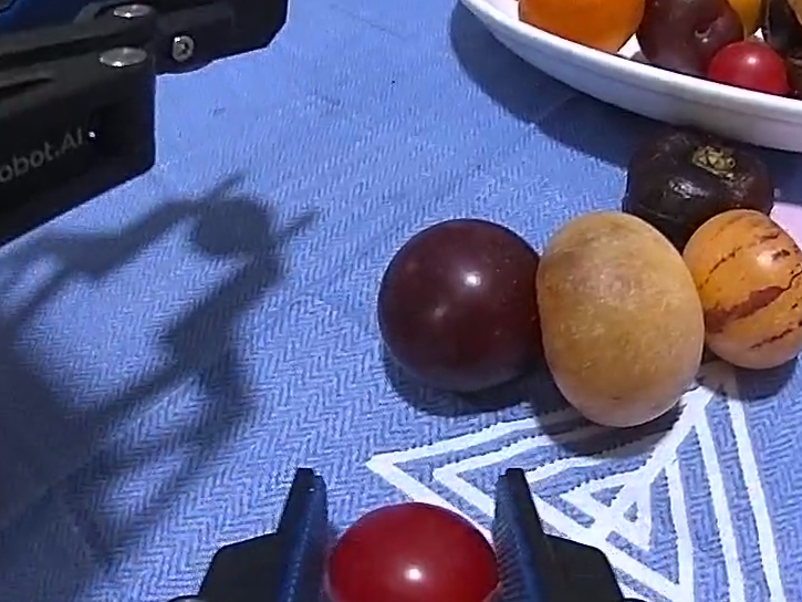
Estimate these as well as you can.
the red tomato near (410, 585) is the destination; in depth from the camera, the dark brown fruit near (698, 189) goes closer
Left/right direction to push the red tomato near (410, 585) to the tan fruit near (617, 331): right.
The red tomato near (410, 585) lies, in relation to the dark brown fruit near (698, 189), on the left side of it in the image.
